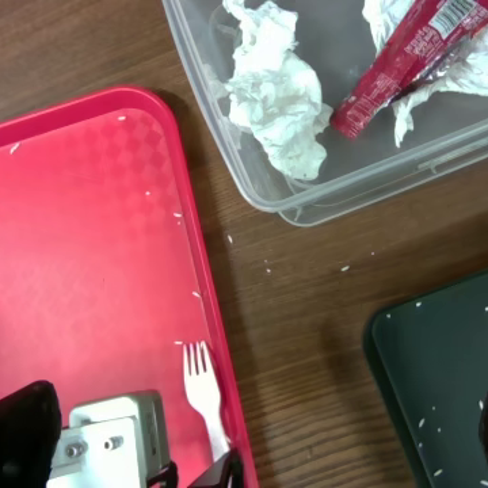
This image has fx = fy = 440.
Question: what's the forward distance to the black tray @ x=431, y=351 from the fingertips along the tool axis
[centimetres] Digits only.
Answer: 18.2

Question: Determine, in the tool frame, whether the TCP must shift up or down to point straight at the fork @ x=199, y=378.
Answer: down

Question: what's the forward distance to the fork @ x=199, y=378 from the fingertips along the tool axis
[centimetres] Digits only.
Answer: 18.8

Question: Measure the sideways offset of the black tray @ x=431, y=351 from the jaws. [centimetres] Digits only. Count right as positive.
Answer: 11.5

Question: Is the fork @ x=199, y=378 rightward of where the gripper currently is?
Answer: no

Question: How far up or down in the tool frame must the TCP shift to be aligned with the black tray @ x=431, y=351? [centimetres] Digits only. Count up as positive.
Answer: -13.0

